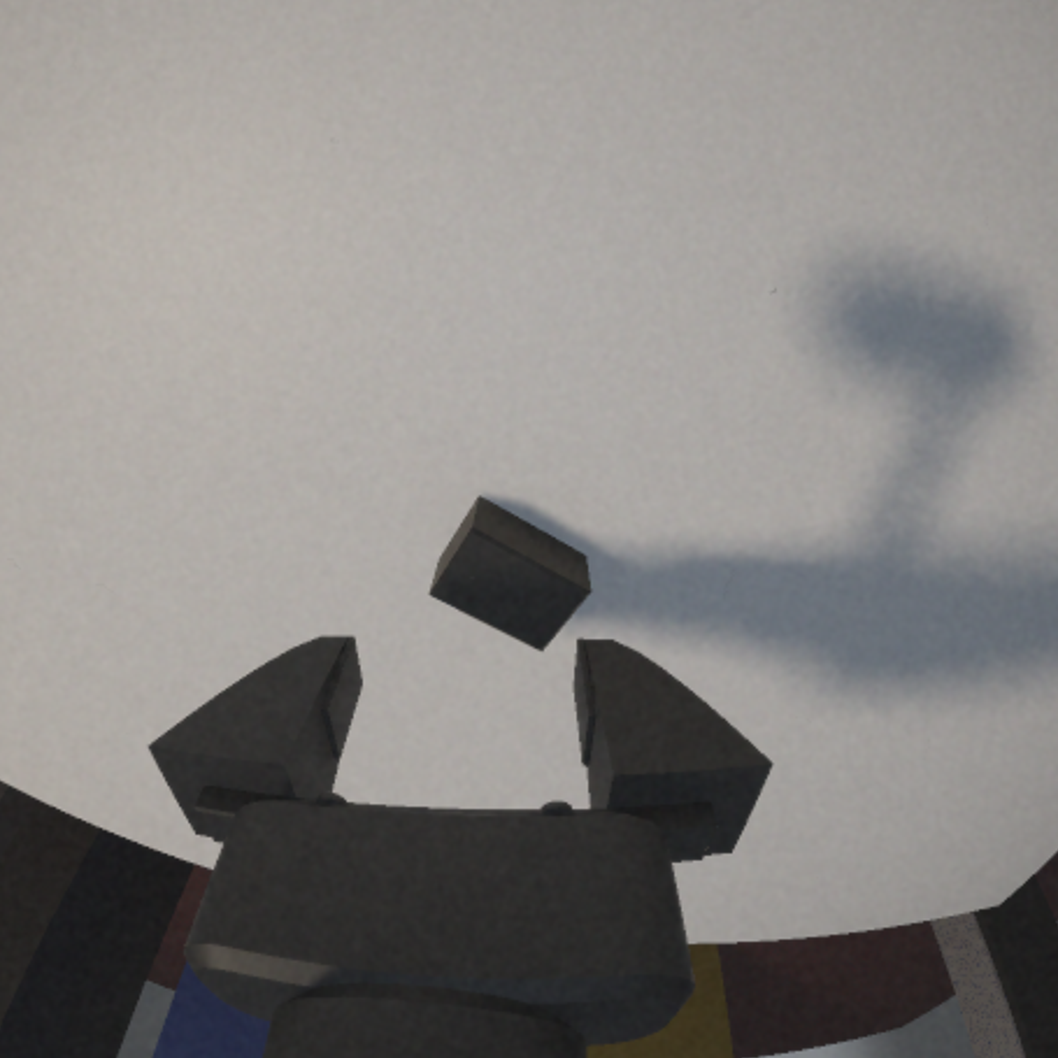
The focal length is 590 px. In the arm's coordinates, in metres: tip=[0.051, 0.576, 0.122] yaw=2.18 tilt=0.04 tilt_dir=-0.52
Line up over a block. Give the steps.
Block: pixel (510, 575)
Spot straight below the gripper: (478, 584)
Error right in the picture ≈ 0.009 m
Error up in the picture ≈ 0.002 m
Picture right, in the arm's axes = (cos(yaw), sin(yaw)) = (cos(2.18), sin(2.18)) = (-0.572, 0.820)
Picture up, in the arm's axes = (-sin(yaw), cos(yaw)) = (-0.820, -0.572)
Move = error right * picture right + error up * picture up = 0.009 * (-0.572, 0.820) + 0.002 * (-0.820, -0.572) = (-0.007, 0.006) m
Goal = tip + move = (0.051, 0.576) + (-0.007, 0.006) = (0.044, 0.582) m
Distance to move = sqrt((-0.007)^2 + 0.006^2) = 0.009 m
Lined up before the move (within 0.02 m)? 0.009 < 0.02, so yes
